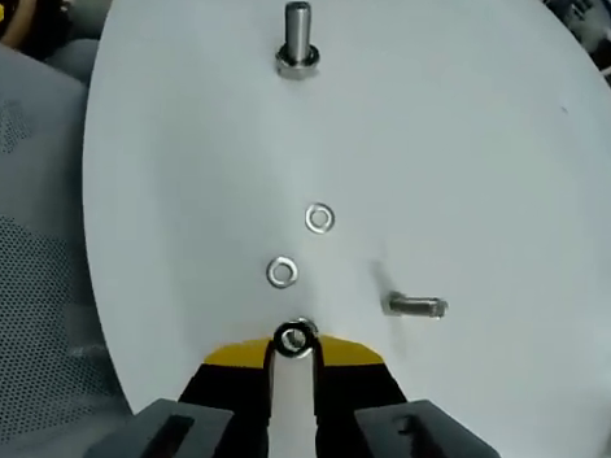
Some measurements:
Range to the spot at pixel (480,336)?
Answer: approx. 164 millimeters
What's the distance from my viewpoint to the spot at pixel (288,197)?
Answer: approx. 179 millimeters
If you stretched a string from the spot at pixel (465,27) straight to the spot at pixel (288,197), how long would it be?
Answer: approx. 348 millimeters
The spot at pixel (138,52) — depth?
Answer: approx. 210 millimeters
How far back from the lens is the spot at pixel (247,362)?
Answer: approx. 85 millimeters
